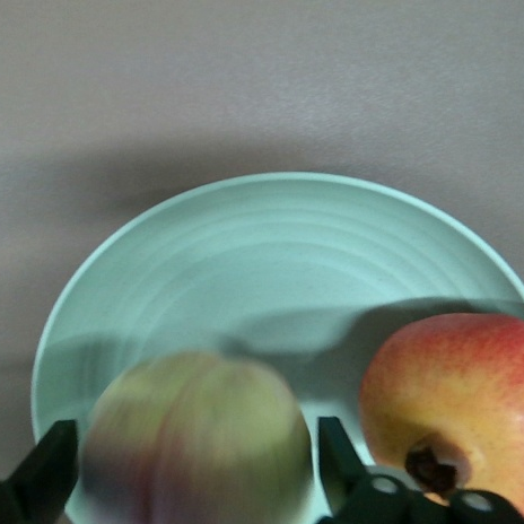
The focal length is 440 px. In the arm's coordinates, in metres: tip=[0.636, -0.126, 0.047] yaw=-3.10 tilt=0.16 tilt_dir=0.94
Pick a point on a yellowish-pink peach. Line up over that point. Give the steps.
Yellowish-pink peach: pixel (197, 452)
Where the gripper would land: (214, 373)
Offset right in the image ≈ 0.008 m (measured parallel to the ground, though from here the point appears left of the landing spot)
Offset up in the image ≈ 0.025 m (measured parallel to the ground, though from here the point appears below the landing spot)
Image right, in the arm's axes = (cos(yaw), sin(yaw)) = (cos(-3.10), sin(-3.10)) = (-0.999, -0.042)
Image up, in the arm's axes = (-sin(yaw), cos(yaw)) = (0.042, -0.999)
Move = offset right * image right + offset up * image up = 0.008 * (-0.999, -0.042) + 0.025 * (0.042, -0.999) = (-0.007, -0.025) m
New position = tip + move = (0.636, -0.126) + (-0.007, -0.025) = (0.629, -0.151) m
Length of the move = sqrt((-0.007)^2 + (-0.025)^2) = 0.026 m
Lined up before moving (within 0.02 m)? 0.026 >= 0.02, so no
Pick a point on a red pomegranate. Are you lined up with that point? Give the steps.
Red pomegranate: pixel (485, 395)
Where the gripper would land: (214, 373)
Offset right in the image ≈ 0.089 m
Offset up in the image ≈ 0.030 m (measured parallel to the ground, though from here the point appears below the landing spot)
Image right, in the arm's axes = (cos(yaw), sin(yaw)) = (cos(-3.10), sin(-3.10)) = (-0.999, -0.042)
Image up, in the arm's axes = (-sin(yaw), cos(yaw)) = (0.042, -0.999)
Move = offset right * image right + offset up * image up = 0.089 * (-0.999, -0.042) + 0.030 * (0.042, -0.999) = (-0.088, -0.034) m
New position = tip + move = (0.636, -0.126) + (-0.088, -0.034) = (0.548, -0.160) m
Length of the move = sqrt((-0.088)^2 + (-0.034)^2) = 0.094 m
Lined up (within 0.02 m)? 0.094 >= 0.02, so no
